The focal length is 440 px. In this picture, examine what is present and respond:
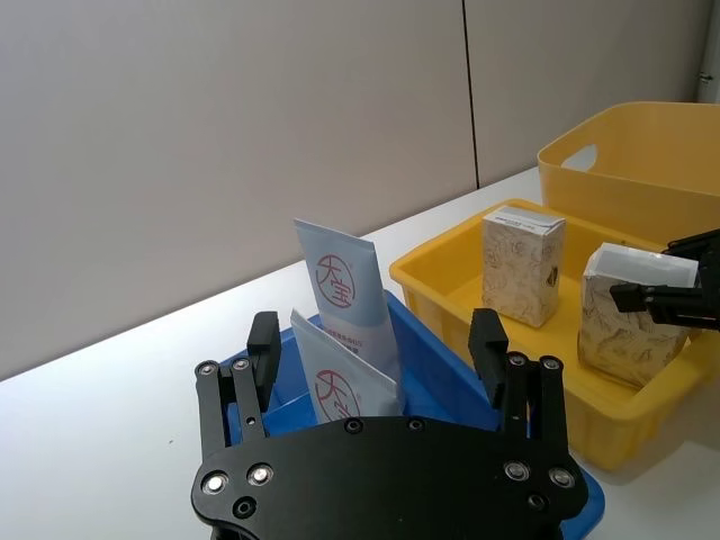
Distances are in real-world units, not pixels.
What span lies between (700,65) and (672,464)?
2.594 feet

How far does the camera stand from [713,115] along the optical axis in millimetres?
438

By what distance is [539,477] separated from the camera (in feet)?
0.341

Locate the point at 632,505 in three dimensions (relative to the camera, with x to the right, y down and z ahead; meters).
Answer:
(0.175, 0.150, 0.280)

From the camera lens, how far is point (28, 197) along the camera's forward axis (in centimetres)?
41.0

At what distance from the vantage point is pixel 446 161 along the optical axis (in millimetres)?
652

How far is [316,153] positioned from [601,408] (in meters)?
0.412

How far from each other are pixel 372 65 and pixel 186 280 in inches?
13.38

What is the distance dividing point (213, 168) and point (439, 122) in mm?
315

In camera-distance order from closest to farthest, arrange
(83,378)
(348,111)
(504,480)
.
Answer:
(504,480) < (83,378) < (348,111)

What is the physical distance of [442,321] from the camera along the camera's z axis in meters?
0.362

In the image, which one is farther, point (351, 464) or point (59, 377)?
point (59, 377)

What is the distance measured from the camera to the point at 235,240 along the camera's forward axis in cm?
53.7

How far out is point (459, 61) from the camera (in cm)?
58.6

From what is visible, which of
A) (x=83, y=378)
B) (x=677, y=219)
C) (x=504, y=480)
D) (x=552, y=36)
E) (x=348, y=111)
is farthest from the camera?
(x=552, y=36)

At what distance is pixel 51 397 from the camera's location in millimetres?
425

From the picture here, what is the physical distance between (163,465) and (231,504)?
298 mm

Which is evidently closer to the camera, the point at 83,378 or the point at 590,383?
the point at 590,383

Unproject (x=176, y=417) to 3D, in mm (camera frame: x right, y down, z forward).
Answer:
(-162, 130, 389)

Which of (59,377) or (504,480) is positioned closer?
(504,480)

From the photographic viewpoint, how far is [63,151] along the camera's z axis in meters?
0.408

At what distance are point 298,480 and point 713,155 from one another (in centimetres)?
54.5

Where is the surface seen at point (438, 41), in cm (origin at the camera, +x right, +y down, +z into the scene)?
(10.0, -29.1, 55.6)
